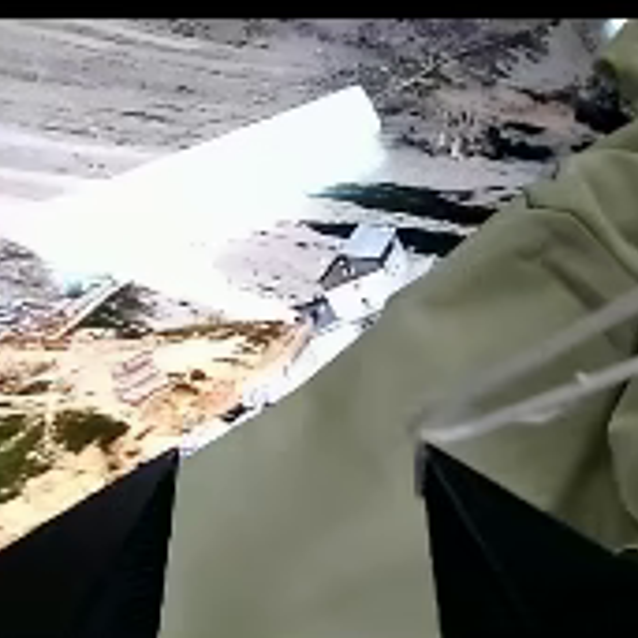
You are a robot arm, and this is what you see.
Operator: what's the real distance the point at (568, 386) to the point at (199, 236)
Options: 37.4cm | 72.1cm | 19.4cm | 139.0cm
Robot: 19.4cm
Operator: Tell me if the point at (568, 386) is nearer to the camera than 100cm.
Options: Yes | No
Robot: Yes
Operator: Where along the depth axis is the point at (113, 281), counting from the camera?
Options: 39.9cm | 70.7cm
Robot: 39.9cm
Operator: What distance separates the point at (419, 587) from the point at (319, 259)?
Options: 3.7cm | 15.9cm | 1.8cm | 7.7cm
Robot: 15.9cm
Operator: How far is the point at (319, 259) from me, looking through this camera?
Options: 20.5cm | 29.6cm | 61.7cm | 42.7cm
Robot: 42.7cm
